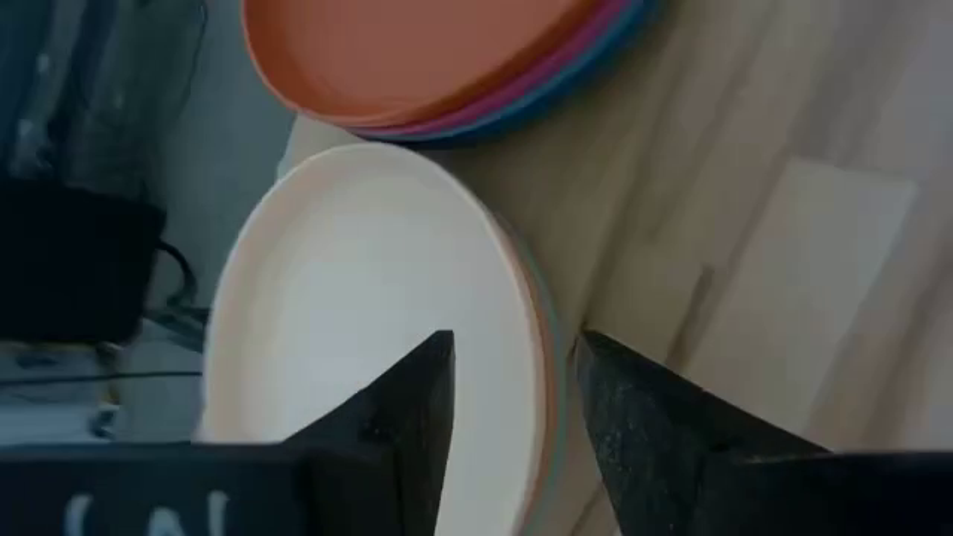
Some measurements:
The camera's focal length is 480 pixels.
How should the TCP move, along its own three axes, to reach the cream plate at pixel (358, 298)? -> Left: 2.8 inches; down: 1.5 inches; forward: 4.8 inches.
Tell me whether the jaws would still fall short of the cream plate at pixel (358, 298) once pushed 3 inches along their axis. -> Yes.
